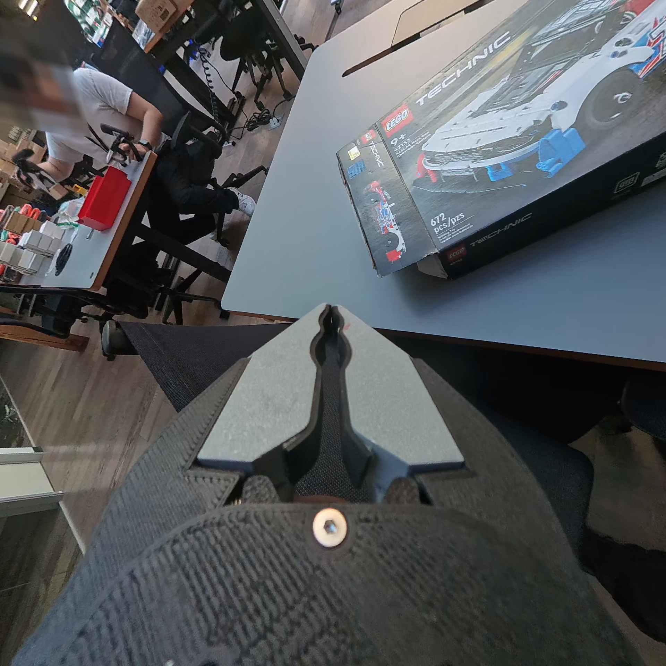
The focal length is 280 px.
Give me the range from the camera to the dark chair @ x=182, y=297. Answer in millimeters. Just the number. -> 1995
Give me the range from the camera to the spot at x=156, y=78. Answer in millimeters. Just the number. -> 1563
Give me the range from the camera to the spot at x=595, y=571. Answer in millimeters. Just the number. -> 667
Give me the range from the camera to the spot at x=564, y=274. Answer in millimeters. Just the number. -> 293
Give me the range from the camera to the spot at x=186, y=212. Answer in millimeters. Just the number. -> 1681
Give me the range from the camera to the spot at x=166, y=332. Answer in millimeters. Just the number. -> 331
